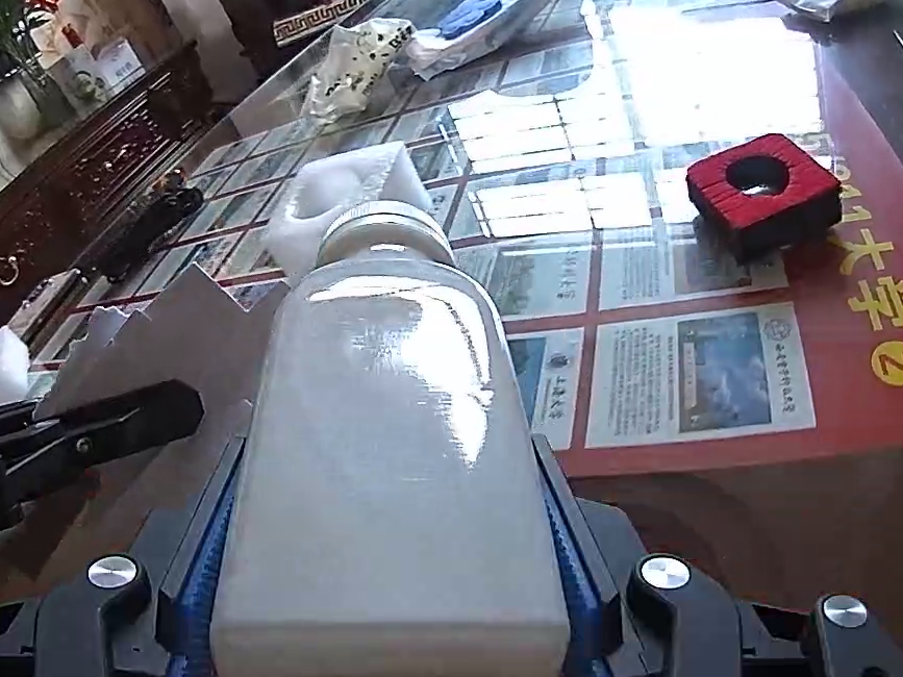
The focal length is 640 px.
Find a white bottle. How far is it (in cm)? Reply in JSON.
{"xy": [386, 595], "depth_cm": 7.7}
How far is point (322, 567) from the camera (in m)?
0.08
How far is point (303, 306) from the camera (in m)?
0.13
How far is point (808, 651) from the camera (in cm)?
5.9
